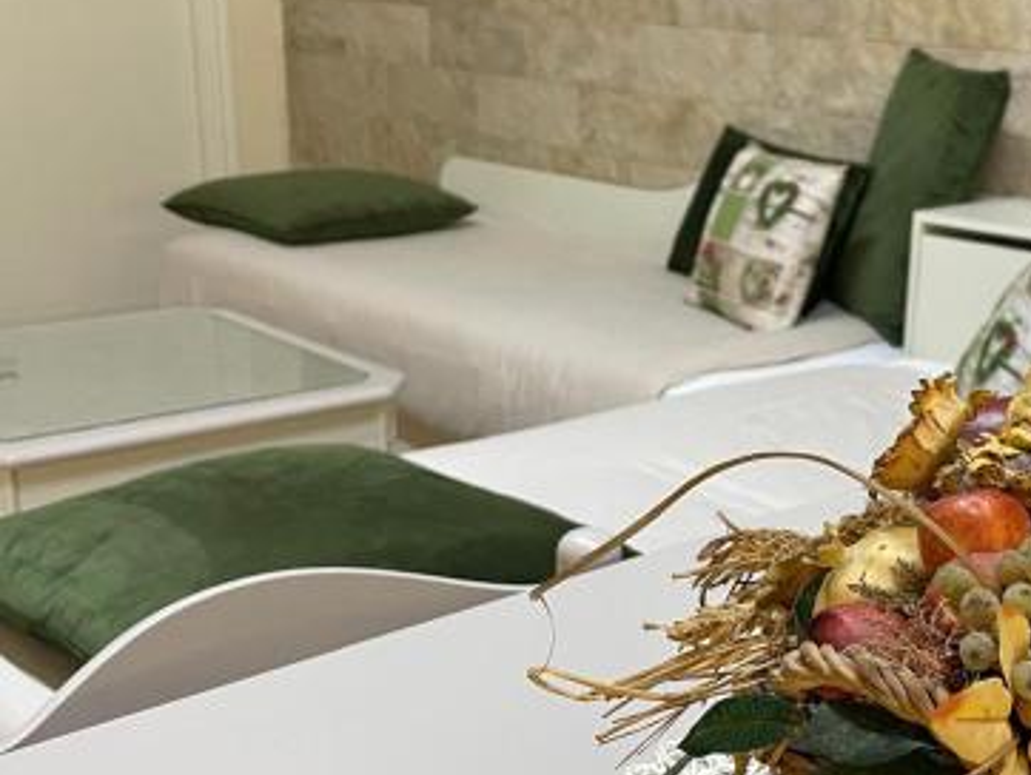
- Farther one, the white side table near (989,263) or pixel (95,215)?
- pixel (95,215)
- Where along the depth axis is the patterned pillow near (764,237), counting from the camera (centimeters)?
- 483.9 centimeters
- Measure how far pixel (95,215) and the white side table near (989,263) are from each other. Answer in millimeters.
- 2939 millimeters
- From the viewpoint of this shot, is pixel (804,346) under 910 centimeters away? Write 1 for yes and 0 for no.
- 1
